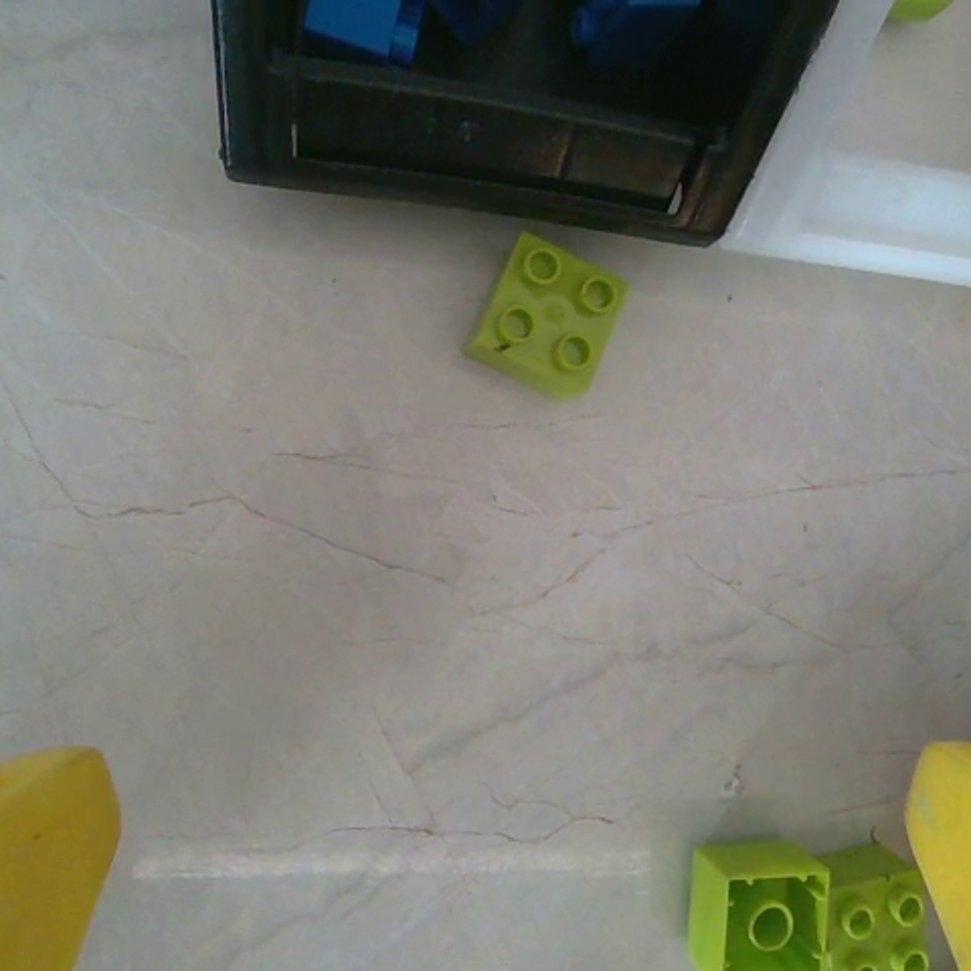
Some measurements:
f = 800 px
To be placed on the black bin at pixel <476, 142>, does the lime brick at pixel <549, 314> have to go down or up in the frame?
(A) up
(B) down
A
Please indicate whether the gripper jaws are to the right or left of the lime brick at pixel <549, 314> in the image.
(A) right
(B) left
B
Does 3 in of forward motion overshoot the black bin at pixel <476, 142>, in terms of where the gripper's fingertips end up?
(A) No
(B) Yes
A
